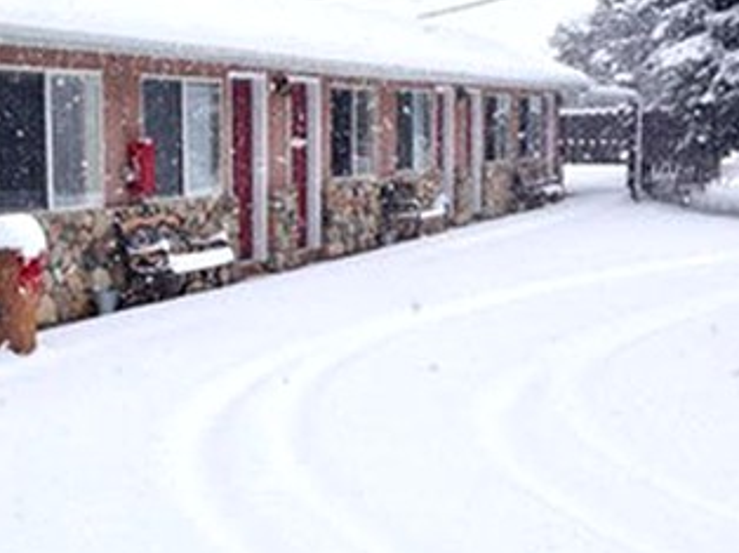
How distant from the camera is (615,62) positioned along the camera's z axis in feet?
175

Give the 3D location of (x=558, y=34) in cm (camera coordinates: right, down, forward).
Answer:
(986, -1279, 6501)

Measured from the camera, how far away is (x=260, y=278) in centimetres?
1367

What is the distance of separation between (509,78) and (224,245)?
9.31 metres

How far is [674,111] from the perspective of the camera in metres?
21.9

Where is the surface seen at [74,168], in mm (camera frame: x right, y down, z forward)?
(-2709, -997, 10850)

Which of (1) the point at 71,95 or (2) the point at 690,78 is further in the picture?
(2) the point at 690,78

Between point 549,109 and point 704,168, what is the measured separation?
10.3 ft

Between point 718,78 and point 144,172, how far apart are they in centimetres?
1193

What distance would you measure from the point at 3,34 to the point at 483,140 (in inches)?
512

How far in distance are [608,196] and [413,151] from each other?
8.16 metres

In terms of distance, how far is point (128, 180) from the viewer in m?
11.5

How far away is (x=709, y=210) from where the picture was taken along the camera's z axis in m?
22.4

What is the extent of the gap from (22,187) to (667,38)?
1526cm

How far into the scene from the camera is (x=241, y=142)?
14.0 m

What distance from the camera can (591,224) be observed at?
19446mm

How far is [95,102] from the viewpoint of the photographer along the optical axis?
435 inches

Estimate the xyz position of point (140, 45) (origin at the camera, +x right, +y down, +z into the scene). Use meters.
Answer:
(-2.08, -2.10, 10.79)

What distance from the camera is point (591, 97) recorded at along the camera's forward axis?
97.0 ft
